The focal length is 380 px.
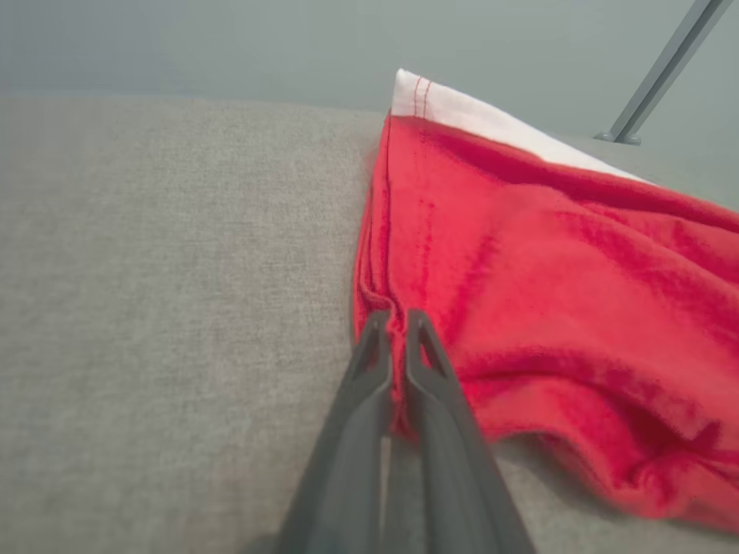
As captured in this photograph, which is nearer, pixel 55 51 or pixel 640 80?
pixel 55 51

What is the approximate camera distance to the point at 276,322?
11.0 centimetres

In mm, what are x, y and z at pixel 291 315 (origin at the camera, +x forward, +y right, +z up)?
(113, -22, -11)

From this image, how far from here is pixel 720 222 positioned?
0.529 feet

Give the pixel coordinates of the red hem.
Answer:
(392, 322)

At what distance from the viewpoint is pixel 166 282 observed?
11.4 cm

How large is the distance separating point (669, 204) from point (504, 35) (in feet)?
1.252

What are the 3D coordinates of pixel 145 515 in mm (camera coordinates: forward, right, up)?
(78, -44, -47)

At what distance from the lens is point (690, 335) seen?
121 mm

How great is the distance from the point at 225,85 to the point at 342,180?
36.2 cm

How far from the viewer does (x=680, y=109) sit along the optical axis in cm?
57.3

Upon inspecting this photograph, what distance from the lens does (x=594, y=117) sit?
1.846 ft

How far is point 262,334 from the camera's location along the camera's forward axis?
10.7 cm

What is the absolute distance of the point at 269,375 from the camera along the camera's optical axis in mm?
99

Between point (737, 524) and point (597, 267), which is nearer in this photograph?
point (737, 524)

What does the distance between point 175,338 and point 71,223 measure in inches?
2.30

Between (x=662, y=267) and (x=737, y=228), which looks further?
(x=737, y=228)

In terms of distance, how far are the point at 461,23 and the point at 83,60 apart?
40.7cm
